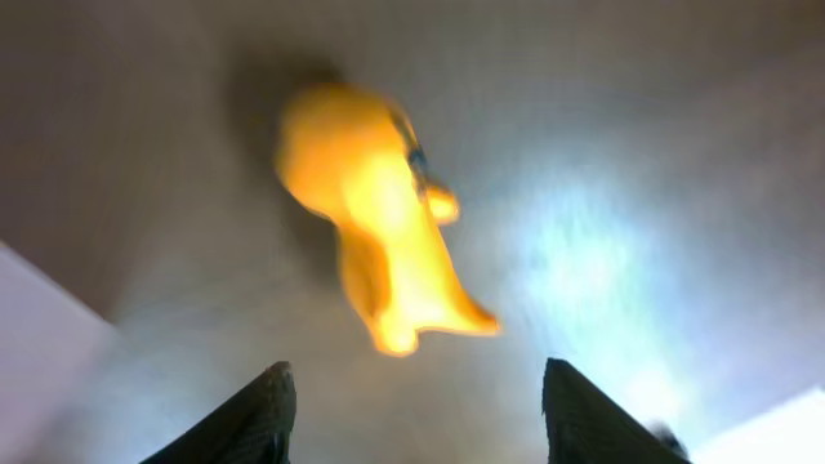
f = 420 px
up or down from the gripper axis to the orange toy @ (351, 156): up
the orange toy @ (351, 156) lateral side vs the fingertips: left
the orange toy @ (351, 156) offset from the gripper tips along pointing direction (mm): 115
